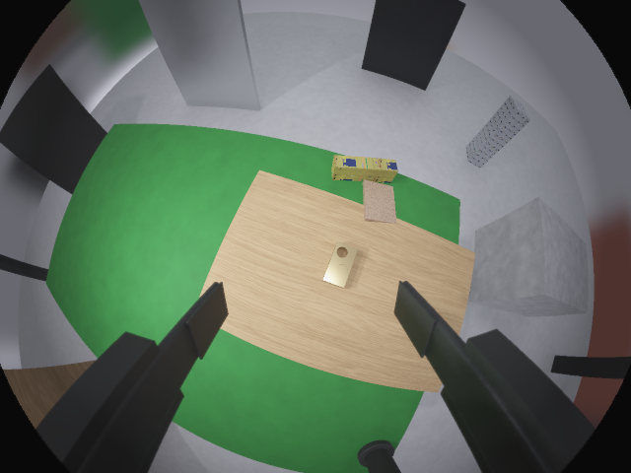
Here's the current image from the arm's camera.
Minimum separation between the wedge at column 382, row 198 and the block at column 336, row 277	73 mm
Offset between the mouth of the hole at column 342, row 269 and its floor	3 mm
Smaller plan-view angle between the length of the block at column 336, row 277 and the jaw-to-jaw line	68 degrees
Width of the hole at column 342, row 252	23 mm
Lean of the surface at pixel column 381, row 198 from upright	78 degrees
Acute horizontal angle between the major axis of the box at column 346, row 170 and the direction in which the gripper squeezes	0 degrees
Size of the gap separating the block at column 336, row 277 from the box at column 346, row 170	157 mm
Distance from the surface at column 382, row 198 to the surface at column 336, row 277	217 mm
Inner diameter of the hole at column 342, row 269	23 mm
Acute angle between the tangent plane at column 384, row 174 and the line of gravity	2 degrees
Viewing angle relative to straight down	16 degrees
